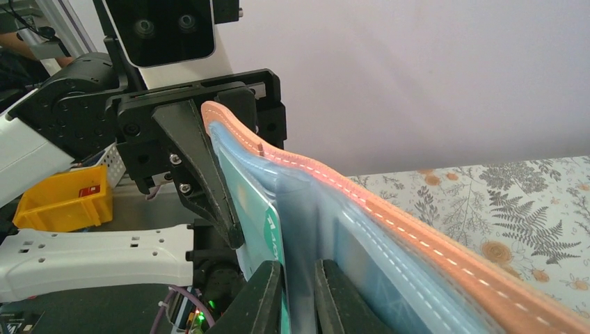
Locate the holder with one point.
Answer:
(389, 209)

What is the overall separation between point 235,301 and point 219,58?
14.7cm

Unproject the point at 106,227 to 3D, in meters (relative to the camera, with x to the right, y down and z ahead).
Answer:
(-0.405, 0.123, 0.633)

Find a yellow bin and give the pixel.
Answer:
(62, 197)

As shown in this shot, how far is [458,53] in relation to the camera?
19.72 inches

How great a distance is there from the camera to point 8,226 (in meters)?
0.329

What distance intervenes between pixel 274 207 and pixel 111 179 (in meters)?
0.765

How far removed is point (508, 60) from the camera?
19.78 inches

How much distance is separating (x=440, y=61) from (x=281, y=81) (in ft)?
0.914

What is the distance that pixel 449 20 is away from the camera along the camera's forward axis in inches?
18.47

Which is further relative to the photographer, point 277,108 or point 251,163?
point 277,108

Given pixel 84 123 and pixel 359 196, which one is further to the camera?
pixel 84 123

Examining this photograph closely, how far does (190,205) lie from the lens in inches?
6.69

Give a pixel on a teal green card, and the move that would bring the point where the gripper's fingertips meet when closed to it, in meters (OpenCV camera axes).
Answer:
(258, 216), offset (-0.015, -0.018, 0.007)

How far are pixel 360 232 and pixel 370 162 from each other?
59.8cm

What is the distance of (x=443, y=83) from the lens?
1.755 feet

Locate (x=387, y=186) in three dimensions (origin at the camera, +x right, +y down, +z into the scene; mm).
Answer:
(180, 34, 592)

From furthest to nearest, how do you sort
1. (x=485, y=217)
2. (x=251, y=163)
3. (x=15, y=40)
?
(x=15, y=40) → (x=485, y=217) → (x=251, y=163)

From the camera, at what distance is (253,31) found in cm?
50.0

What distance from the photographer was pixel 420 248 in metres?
0.066
